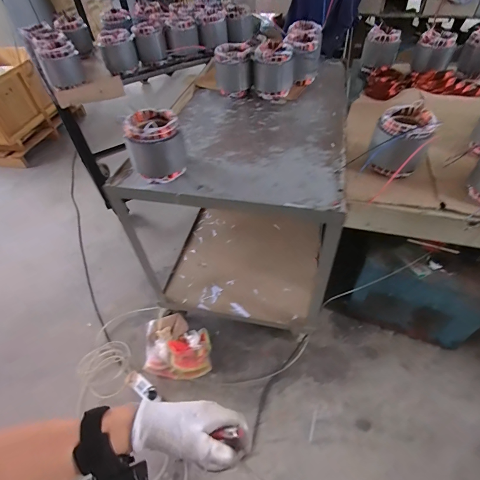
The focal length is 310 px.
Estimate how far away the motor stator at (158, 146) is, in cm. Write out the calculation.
Edges: (156, 109), (156, 183)
Physical span ≈ 21.4 cm
Span in pixels = 183 − 109 = 74 px
Distance from the camera = focal length × physical span ÷ span in pixels = 310 × 21.4 ÷ 74 = 89.6 cm
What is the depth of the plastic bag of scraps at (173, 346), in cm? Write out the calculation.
Edges: (145, 346), (211, 346)
Physical span ≈ 28.5 cm
Span in pixels = 211 − 145 = 66 px
Distance from the camera = focal length × physical span ÷ span in pixels = 310 × 28.5 ÷ 66 = 133.9 cm
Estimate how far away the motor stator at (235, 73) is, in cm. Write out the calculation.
Edges: (232, 43), (233, 97)
Physical span ≈ 22.6 cm
Span in pixels = √((233 − 232)² + (97 − 43)²) = 54 px
Distance from the camera = focal length × physical span ÷ span in pixels = 310 × 22.6 ÷ 54 = 129.7 cm
